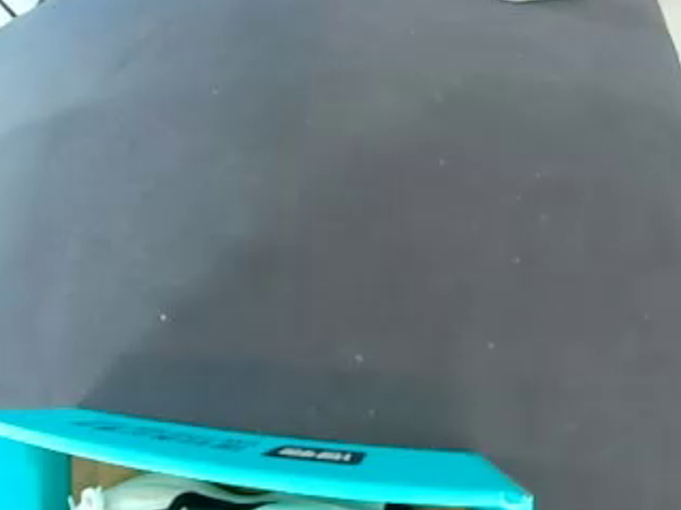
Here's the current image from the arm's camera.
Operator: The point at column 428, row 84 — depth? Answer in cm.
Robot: 39.7 centimeters.
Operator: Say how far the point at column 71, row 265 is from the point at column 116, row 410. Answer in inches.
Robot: 6.1 inches.
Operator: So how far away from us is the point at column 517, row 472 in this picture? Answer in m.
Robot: 0.284 meters.
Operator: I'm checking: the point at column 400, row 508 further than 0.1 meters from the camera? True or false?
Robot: True.
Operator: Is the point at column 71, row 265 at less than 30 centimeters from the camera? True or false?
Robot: False.
